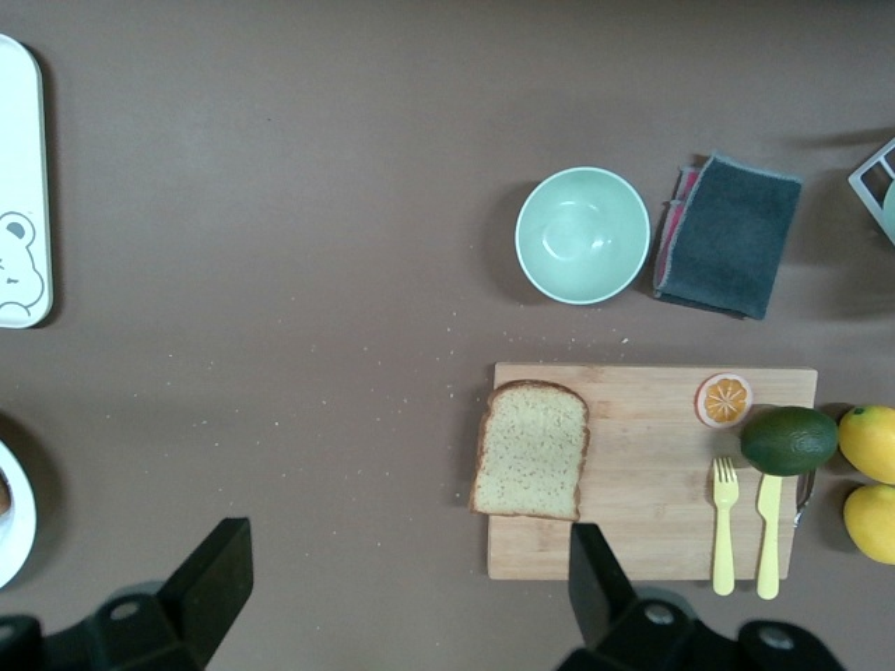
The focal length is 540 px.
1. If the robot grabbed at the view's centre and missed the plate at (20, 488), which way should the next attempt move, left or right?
Left
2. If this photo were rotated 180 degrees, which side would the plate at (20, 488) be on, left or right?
Right
